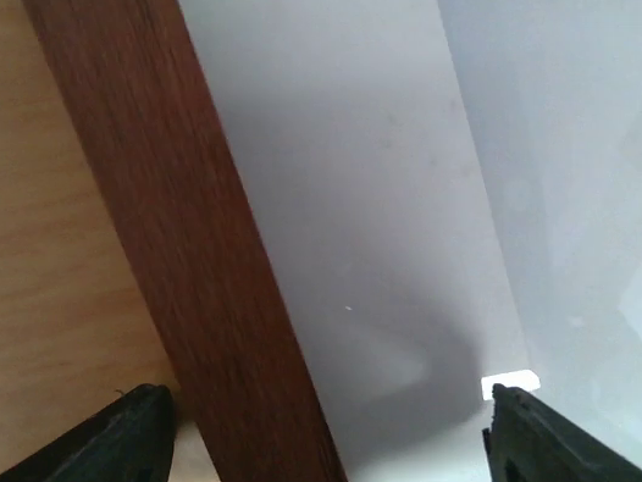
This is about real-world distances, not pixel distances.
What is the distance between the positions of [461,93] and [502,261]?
0.036m

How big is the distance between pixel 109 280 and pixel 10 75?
0.040 metres

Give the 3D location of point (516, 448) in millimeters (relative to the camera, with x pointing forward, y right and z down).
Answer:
(81, 34, 36)

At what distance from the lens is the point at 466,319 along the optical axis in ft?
0.333

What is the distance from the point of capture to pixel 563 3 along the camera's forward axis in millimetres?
94

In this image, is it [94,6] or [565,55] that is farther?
[565,55]

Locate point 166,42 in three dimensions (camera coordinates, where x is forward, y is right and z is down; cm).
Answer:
(7.4, -2.4, -3.1)

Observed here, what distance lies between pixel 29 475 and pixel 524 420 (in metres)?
0.073

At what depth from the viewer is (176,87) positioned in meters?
0.075

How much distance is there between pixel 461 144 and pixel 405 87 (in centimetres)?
1.6

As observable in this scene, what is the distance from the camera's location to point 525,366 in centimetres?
10.5

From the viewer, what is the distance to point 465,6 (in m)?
0.092

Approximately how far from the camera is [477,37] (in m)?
0.093

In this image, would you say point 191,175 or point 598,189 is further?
point 598,189

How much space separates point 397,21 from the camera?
90mm

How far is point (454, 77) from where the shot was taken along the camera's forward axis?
9.3 centimetres

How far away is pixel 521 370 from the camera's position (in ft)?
0.345

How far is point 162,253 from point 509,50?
0.250 ft

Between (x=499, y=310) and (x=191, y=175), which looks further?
(x=499, y=310)

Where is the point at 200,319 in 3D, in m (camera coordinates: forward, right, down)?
(0.079, -0.020, 0.013)
